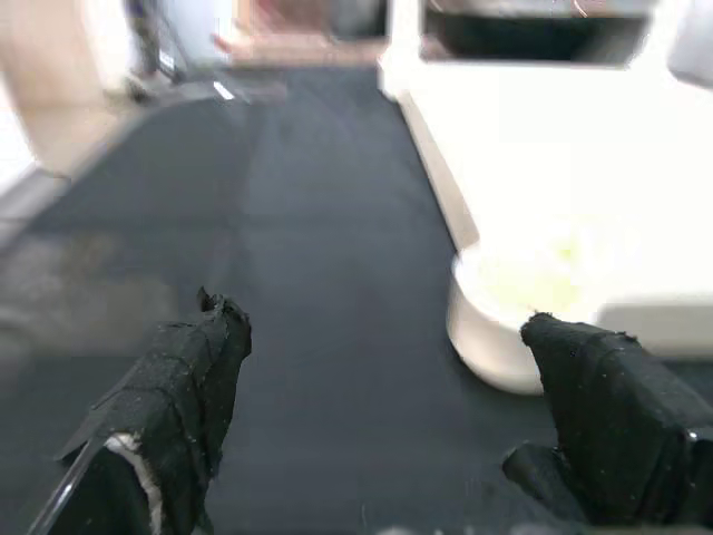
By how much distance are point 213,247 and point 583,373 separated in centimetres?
24.3

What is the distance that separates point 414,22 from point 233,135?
0.916ft

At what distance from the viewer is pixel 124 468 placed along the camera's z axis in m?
0.058

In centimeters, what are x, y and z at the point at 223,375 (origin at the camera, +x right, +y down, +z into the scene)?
(-2.6, 1.9, 8.5)

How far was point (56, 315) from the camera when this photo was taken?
0.227 m

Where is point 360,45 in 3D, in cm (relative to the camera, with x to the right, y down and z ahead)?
(-0.1, -54.4, 109.1)

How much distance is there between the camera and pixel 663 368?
73 mm

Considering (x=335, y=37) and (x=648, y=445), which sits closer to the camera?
(x=648, y=445)

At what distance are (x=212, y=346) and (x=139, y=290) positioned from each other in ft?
0.623

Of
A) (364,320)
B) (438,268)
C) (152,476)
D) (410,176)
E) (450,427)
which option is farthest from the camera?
(410,176)

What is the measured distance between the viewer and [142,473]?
0.200ft

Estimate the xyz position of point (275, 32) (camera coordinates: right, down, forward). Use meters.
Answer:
(-0.204, -0.572, 1.085)

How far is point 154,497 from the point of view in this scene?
0.209 feet

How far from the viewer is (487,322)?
0.612ft

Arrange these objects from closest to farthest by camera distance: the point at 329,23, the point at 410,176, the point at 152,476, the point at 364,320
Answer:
the point at 152,476 < the point at 364,320 < the point at 410,176 < the point at 329,23

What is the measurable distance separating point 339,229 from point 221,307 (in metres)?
0.221

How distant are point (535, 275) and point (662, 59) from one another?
0.592 m

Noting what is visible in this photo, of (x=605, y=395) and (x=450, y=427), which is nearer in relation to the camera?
(x=605, y=395)

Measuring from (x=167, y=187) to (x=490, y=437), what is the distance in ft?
0.983

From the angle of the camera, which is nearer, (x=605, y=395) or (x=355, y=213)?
(x=605, y=395)

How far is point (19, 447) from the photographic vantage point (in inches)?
6.51

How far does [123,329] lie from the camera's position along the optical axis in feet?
0.722

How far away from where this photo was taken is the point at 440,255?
11.15 inches
